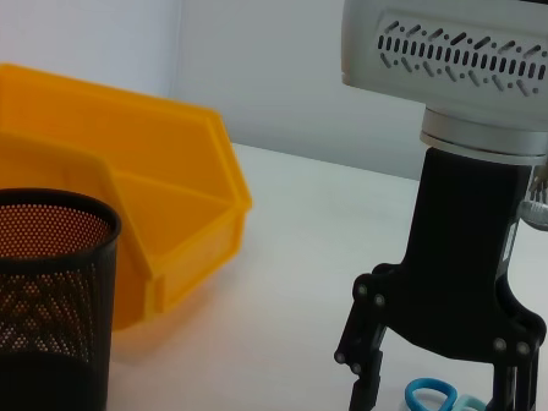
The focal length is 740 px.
how far away is the surface at x=425, y=92 from the camera in this shot Answer: 26.8 centimetres.
distance camera the surface at x=81, y=92 Answer: 53.7 centimetres.
How far apart, point to point, are the surface at x=317, y=108 and the scissors located at x=429, y=403? Answer: 49.7 centimetres.
What depth would a depth sensor at the camera report for the surface at x=317, y=108? Answer: 86.9 centimetres.
distance camera the surface at x=314, y=409 Answer: 41.2 centimetres.
Camera-to-scissors located at x=429, y=403 range? Answer: 42.9 centimetres.
